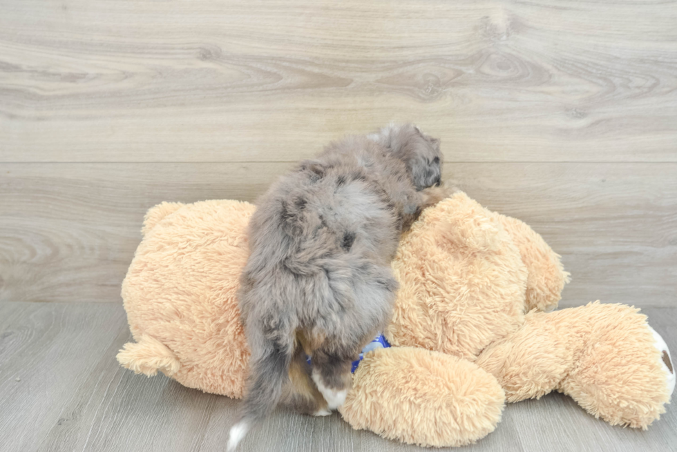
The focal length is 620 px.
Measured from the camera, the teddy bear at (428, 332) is 0.598m away.
